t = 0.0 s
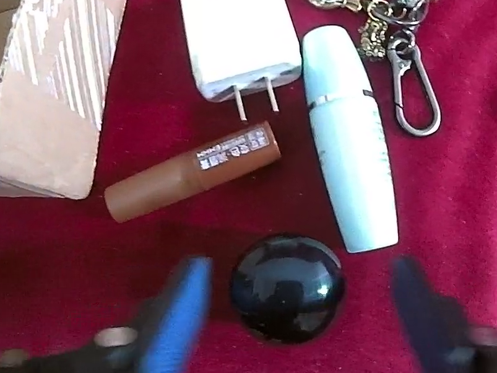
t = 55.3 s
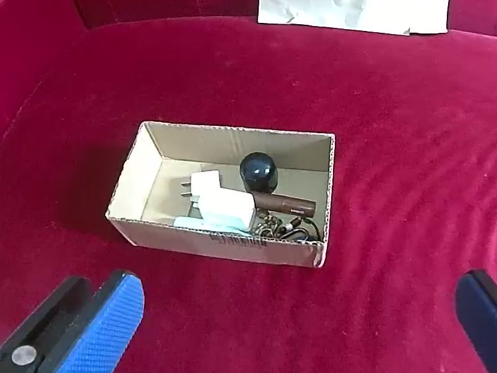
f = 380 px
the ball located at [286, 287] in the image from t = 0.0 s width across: 3 centimeters
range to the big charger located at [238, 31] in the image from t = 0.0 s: 14 centimeters
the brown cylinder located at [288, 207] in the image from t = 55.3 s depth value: 39 centimeters
